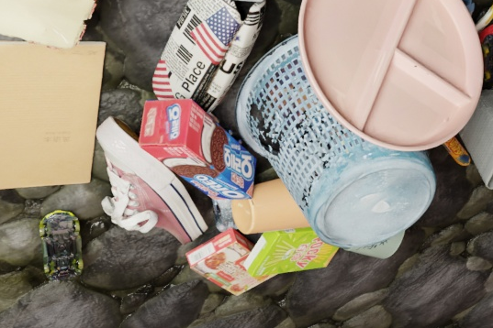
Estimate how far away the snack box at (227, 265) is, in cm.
119.5
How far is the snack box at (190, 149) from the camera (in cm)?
96.7
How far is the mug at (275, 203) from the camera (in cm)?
110.0
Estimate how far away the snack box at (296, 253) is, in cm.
120.1
